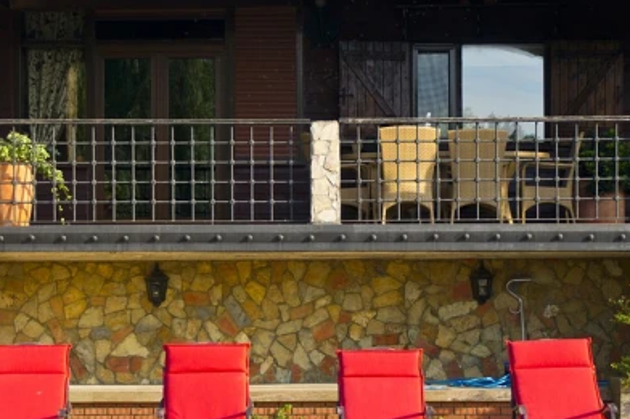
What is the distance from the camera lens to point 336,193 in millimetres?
13917

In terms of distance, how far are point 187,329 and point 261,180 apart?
6.32 ft

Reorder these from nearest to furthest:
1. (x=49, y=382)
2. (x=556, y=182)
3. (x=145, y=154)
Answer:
1. (x=49, y=382)
2. (x=556, y=182)
3. (x=145, y=154)

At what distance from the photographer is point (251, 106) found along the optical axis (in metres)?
16.1

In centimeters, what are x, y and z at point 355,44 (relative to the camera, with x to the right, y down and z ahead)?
(46, -186, 1635)

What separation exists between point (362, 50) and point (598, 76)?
266 centimetres

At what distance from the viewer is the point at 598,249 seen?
13686 millimetres

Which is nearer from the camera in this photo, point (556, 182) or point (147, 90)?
point (556, 182)

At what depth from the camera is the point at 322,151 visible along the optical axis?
45.8 ft

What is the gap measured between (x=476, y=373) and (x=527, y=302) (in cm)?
90

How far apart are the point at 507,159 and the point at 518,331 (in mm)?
1970

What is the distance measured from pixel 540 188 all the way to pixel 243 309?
10.6 feet

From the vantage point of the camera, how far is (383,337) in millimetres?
14809

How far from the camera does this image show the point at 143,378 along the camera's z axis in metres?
14.8

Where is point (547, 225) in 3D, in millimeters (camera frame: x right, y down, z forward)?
(2203, 153, 13784)

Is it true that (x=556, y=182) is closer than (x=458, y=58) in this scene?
Yes

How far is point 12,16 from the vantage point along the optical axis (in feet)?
53.6

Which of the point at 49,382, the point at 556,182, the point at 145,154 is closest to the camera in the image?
the point at 49,382

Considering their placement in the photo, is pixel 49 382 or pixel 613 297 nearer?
pixel 49 382

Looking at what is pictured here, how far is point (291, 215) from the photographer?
15405mm

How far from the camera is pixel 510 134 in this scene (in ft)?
50.2

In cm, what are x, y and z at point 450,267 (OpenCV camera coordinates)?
(140, 60, 1494)

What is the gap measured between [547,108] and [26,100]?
5881 mm
